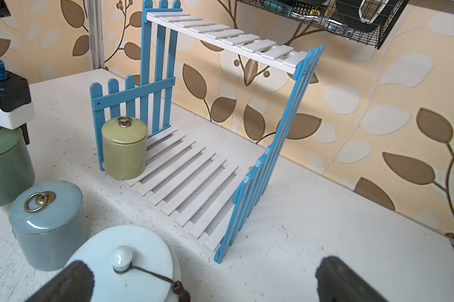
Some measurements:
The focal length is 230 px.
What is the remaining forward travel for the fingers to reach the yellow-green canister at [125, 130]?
31.1 cm

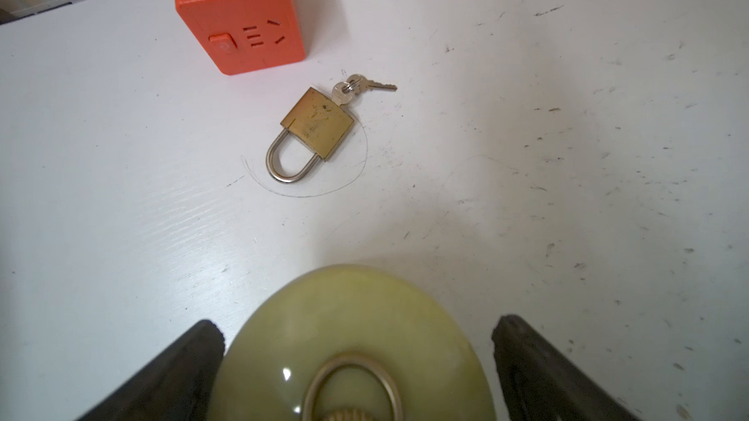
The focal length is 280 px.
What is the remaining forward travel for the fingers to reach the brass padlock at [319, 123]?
10.6 cm

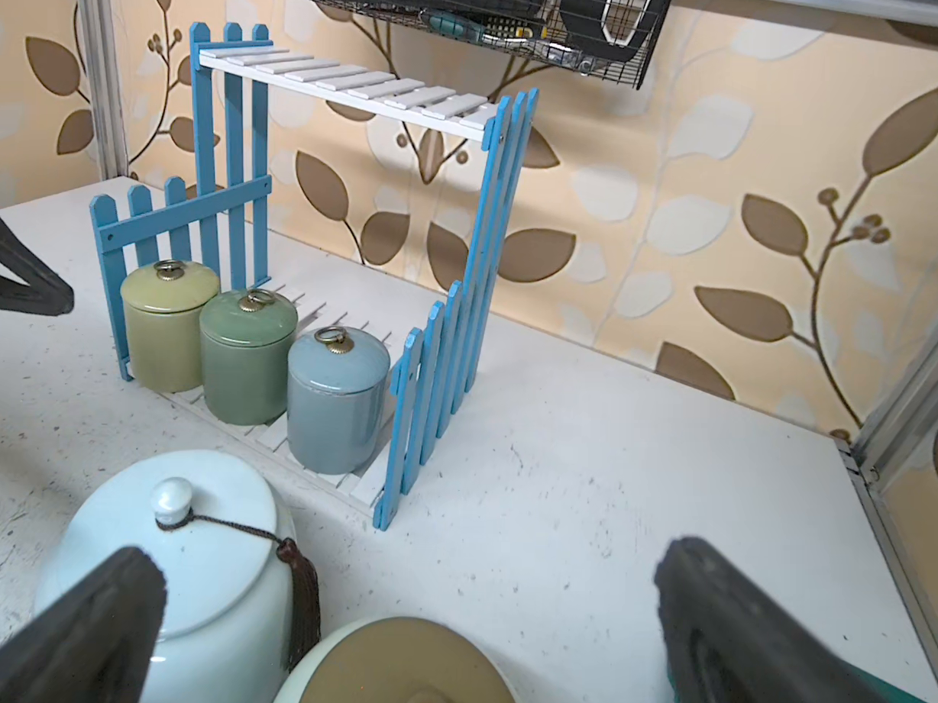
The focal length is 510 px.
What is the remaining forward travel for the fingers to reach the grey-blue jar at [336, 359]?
26.3 cm

